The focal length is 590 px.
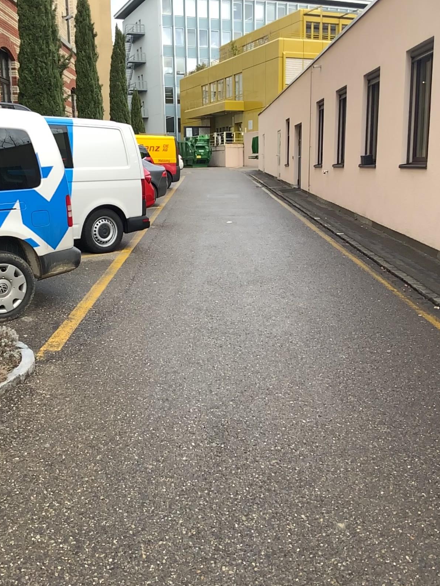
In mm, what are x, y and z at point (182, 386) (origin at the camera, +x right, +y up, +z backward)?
(-242, -604, -3816)

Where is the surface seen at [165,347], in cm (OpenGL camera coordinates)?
(-41, -41, -445)

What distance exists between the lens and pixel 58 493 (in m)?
2.64

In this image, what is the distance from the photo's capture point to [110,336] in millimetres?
4666

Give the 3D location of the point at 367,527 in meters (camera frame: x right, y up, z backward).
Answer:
(0.61, -0.97, -2.46)

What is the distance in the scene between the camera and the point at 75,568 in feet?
7.21

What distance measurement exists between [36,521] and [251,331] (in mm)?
2646

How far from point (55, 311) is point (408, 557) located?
11.6 feet

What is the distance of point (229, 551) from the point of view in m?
2.30

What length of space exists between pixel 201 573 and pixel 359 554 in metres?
0.61

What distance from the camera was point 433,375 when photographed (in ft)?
13.2

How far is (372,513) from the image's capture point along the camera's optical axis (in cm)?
256

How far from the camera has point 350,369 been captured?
4088mm

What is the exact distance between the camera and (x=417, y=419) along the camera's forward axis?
3.40m

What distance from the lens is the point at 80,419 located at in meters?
3.33

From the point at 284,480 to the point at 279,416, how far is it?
2.17ft

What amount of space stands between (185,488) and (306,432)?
84 centimetres
